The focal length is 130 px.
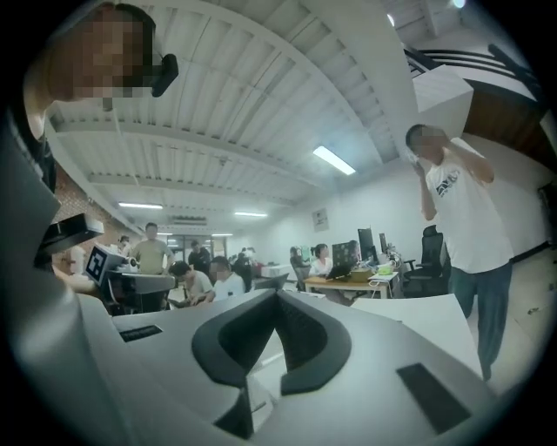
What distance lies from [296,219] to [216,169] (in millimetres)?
3272

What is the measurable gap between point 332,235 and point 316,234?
1.840 ft

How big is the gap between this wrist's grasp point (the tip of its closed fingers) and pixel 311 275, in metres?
2.244

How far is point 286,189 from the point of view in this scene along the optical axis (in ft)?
14.570

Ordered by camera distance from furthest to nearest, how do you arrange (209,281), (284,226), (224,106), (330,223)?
(284,226) > (330,223) > (209,281) > (224,106)

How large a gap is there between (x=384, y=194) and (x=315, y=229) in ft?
7.623

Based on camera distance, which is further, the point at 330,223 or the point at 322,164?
the point at 330,223

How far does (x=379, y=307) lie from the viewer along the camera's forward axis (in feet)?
2.000

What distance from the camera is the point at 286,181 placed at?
393.0 centimetres

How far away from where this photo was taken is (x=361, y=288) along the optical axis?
3.793ft

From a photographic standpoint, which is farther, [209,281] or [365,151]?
[365,151]

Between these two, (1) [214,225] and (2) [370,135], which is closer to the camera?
(2) [370,135]

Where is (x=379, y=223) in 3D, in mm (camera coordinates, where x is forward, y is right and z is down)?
(2917, 2687, -57)

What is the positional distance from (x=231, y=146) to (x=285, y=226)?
3.726m

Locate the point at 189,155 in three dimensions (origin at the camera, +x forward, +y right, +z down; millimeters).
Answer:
(2289, -1826, -1480)

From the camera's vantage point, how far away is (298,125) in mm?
1981

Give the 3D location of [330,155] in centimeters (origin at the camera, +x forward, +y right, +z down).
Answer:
(209.1, 97.2, -125.4)

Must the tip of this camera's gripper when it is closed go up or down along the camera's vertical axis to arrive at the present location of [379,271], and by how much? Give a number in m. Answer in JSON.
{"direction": "down", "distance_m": 0.466}

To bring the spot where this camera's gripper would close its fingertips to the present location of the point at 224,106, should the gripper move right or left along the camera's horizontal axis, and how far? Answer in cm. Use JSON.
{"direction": "left", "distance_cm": 75.0}

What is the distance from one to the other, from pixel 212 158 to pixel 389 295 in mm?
3691

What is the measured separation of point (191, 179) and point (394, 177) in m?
5.402

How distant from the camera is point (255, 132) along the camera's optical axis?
208.4 centimetres

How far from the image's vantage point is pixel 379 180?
293.8 centimetres

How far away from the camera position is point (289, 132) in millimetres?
2149

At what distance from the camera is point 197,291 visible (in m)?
1.846

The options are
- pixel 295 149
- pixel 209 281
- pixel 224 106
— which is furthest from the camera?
pixel 295 149

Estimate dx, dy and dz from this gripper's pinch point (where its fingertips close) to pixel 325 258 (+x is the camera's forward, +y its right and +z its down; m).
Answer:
(2.244, 0.949, 0.564)
